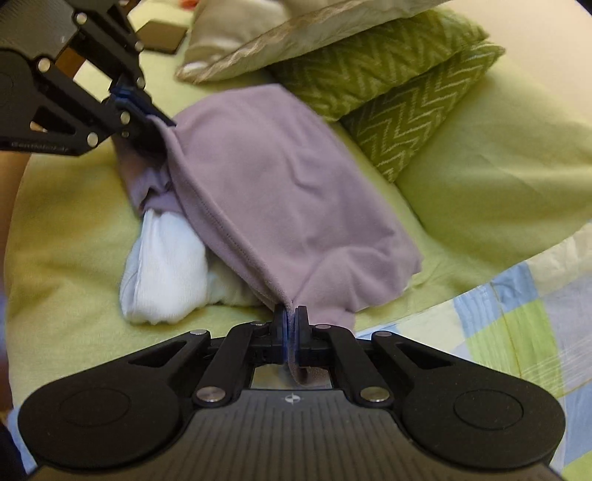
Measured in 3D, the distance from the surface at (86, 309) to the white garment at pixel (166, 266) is 5 cm.
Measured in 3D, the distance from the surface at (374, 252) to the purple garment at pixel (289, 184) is 10 cm.
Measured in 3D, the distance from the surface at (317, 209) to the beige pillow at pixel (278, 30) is 23 cm.
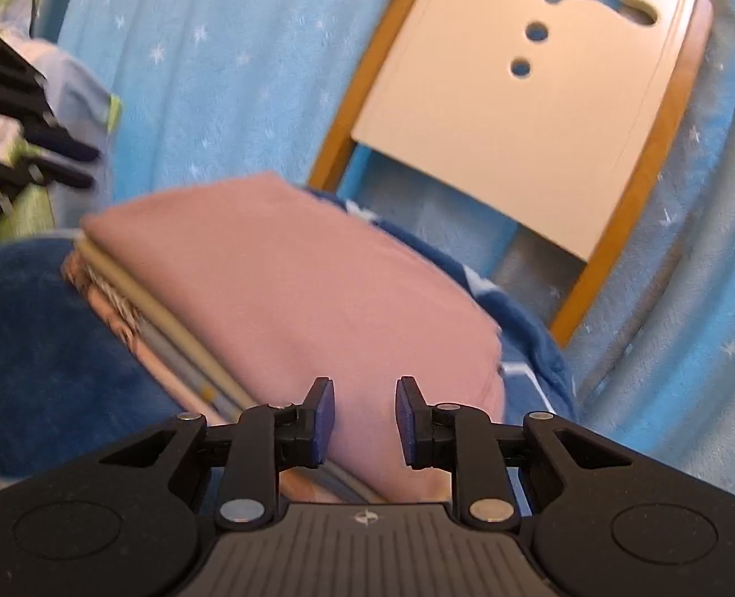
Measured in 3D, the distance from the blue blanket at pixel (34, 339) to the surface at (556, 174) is 49 cm.
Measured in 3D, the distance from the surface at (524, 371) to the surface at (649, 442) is 23 cm.
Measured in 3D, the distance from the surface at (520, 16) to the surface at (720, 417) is 51 cm.
